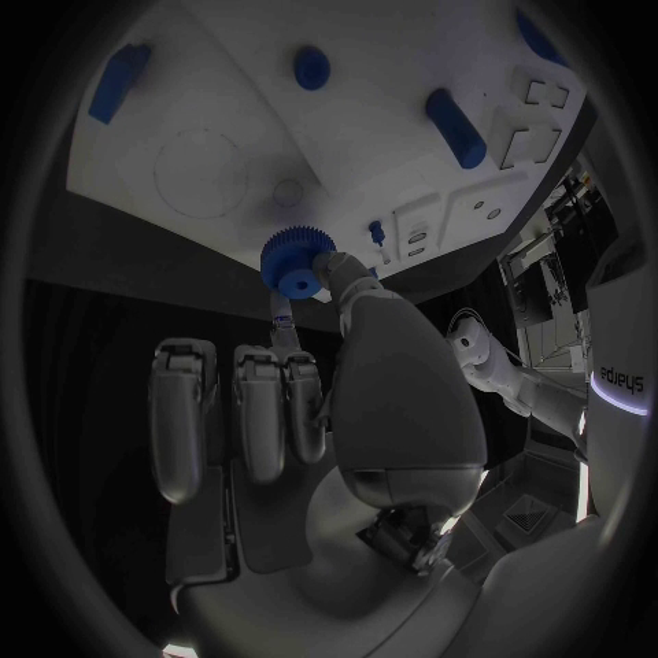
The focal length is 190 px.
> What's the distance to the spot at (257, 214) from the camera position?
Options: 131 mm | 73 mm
131 mm
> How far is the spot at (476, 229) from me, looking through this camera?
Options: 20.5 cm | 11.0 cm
20.5 cm
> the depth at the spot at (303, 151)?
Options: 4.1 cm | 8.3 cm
8.3 cm
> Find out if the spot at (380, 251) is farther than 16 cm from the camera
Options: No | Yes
Yes
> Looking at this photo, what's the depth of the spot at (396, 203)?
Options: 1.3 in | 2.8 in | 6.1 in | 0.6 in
6.1 in
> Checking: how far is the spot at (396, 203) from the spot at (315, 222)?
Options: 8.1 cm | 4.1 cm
8.1 cm
